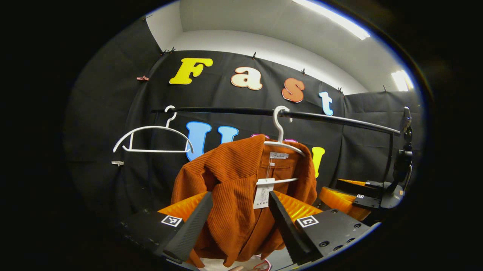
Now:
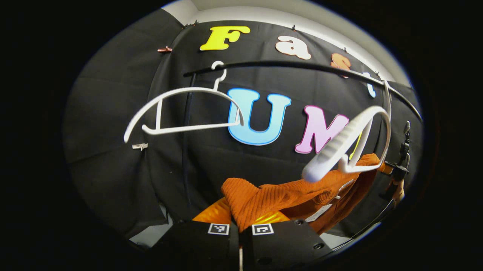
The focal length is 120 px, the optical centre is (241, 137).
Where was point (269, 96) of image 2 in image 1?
[219, 128]
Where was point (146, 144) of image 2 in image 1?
[122, 162]
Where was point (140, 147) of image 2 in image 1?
[118, 164]
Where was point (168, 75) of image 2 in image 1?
[143, 103]
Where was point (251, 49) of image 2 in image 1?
[210, 83]
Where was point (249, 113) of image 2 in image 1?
[203, 142]
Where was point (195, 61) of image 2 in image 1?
[164, 94]
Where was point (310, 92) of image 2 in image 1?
[257, 122]
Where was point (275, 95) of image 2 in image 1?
[225, 126]
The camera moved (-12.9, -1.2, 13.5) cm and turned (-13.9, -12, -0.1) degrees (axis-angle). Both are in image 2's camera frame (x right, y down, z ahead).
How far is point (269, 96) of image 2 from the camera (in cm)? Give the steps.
Same point in image 1: (219, 128)
Lens distortion: too large to triangulate
Estimated depth ≈ 55.8 cm
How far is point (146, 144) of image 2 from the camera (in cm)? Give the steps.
Same point in image 1: (122, 162)
Lens distortion: too large to triangulate
Estimated depth ≈ 61.5 cm
